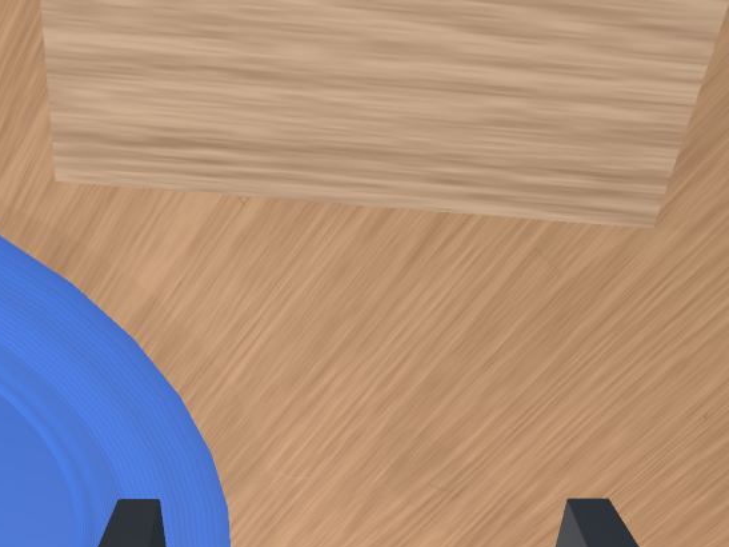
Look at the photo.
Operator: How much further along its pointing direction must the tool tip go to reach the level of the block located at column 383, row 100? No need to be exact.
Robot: 2 cm
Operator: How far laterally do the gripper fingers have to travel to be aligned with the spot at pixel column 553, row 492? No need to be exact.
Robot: 6 cm right
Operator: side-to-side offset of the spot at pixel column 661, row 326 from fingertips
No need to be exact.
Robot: 8 cm right
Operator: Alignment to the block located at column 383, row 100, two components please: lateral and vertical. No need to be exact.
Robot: 0 cm right / 7 cm up
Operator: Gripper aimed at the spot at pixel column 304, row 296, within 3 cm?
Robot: yes
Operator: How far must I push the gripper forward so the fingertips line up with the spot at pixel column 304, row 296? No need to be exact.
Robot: 7 cm
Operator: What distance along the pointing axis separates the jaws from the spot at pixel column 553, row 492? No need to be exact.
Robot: 7 cm
